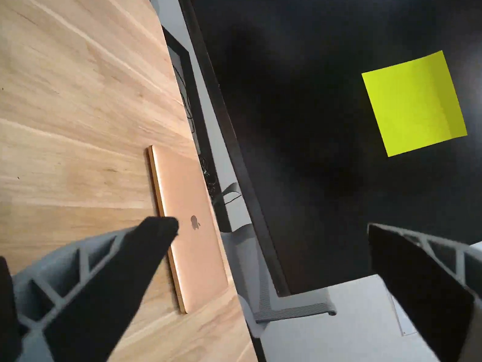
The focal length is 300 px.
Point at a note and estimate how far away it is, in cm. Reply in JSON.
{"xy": [417, 111], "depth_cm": 25.5}
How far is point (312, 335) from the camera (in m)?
2.050
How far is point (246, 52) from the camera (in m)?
0.295
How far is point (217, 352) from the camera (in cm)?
52.4
